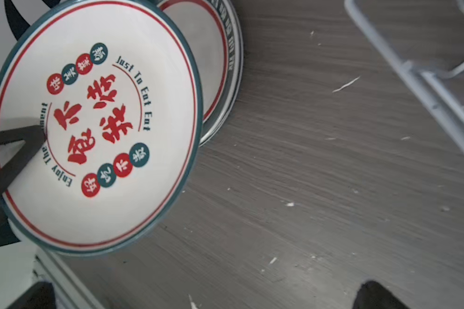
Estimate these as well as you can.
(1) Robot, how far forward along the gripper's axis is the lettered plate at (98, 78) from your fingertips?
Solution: 19.5 centimetres.
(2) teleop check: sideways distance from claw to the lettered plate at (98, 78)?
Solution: I'd say 10.0 centimetres left.
